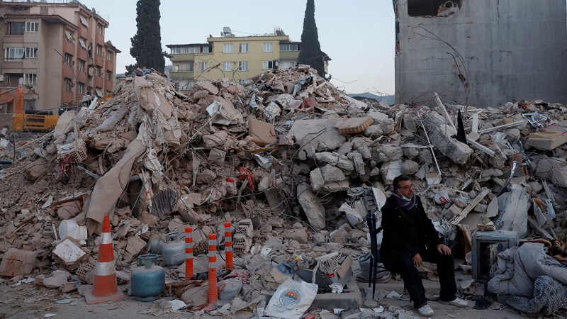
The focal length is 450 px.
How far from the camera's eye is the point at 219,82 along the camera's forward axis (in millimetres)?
11500

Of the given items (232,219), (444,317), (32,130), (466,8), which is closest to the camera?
(444,317)

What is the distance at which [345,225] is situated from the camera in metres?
8.00

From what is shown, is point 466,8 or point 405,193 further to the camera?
point 466,8

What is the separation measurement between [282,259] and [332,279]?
5.02 feet

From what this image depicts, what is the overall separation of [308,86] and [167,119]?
17.0 feet

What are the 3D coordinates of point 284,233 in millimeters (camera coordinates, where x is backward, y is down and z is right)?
(-7883, 1300, 19)

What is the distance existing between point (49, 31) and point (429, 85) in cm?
3511

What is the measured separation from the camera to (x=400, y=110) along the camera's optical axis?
35.9 feet

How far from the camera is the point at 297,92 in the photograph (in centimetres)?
1228

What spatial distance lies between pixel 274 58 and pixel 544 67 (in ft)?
127

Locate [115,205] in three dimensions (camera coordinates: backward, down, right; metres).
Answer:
(-7.18, 0.74, -2.68)

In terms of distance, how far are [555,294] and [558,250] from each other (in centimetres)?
73

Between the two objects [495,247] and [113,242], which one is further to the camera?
[113,242]

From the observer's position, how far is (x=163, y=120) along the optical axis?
323 inches

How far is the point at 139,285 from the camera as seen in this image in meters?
5.01

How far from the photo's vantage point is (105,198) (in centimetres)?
679

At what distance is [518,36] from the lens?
1791cm

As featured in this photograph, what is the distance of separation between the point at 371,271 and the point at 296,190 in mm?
3640

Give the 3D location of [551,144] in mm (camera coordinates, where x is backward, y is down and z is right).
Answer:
(-8961, -290, 5353)

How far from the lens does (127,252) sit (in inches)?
262

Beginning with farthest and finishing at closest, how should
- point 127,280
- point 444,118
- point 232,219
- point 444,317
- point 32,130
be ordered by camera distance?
1. point 32,130
2. point 444,118
3. point 232,219
4. point 127,280
5. point 444,317
